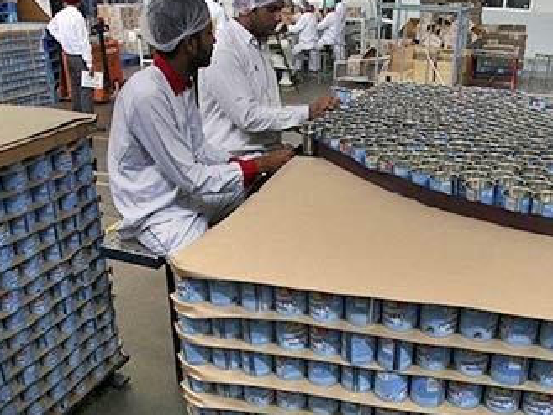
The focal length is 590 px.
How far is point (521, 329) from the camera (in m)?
1.27
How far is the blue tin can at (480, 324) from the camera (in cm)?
129.8
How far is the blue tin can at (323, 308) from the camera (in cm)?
137.7
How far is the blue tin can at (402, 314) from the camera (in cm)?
133.5
